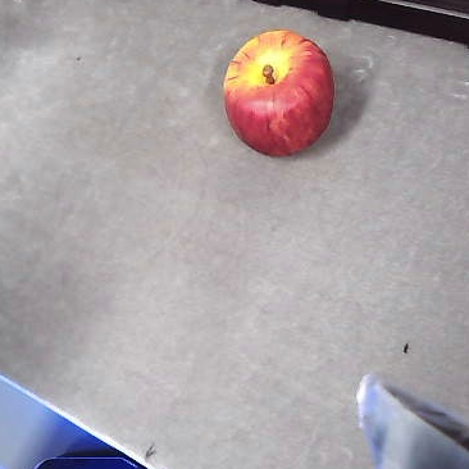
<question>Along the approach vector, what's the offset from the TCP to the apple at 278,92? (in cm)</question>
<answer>Roughly 24.9cm</answer>
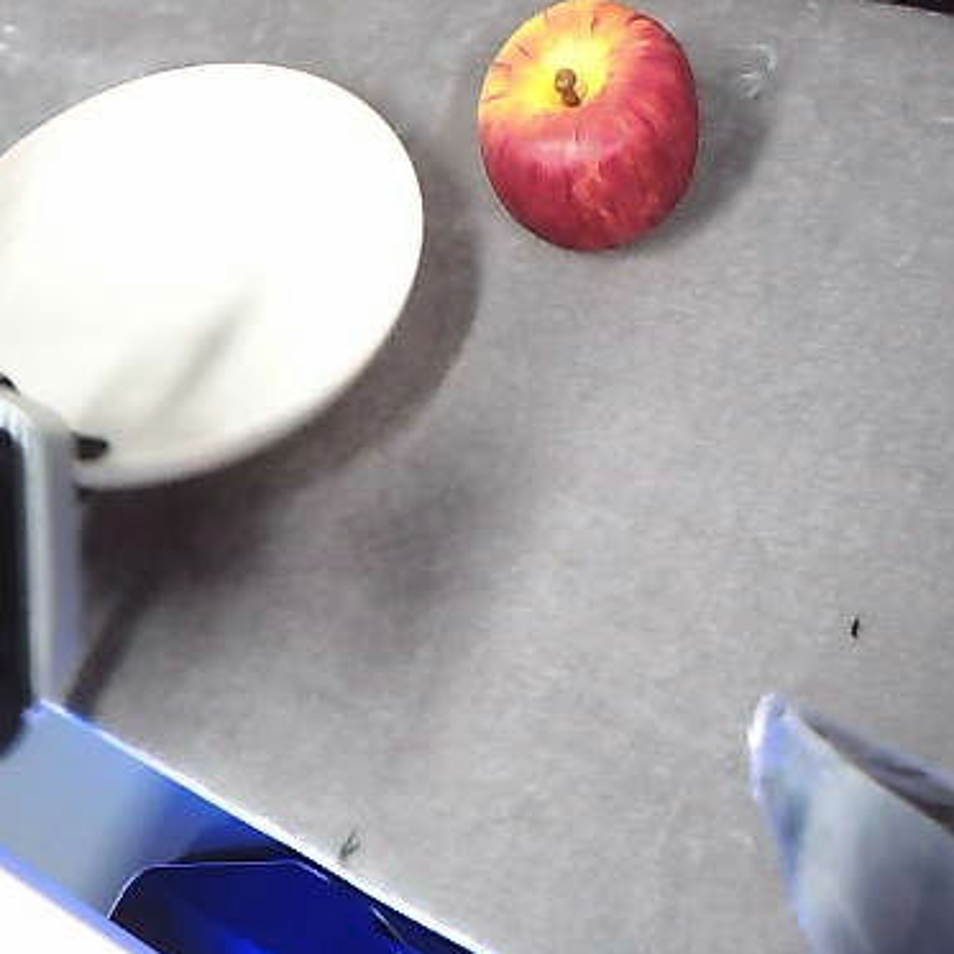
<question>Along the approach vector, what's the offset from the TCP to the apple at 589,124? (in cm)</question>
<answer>Roughly 24.9cm</answer>
